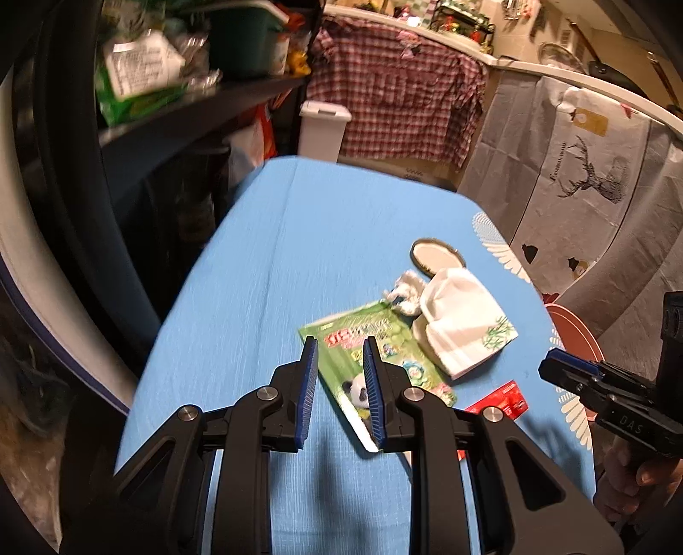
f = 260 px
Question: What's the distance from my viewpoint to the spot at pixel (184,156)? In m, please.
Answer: 0.400

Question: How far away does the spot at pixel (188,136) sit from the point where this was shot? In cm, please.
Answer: 18.1

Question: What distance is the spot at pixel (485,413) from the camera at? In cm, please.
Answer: 6.2

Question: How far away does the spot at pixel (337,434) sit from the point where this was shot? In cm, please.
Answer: 15.9

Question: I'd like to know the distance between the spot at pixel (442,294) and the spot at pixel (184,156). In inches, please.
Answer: 19.6

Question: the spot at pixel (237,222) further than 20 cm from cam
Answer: Yes.

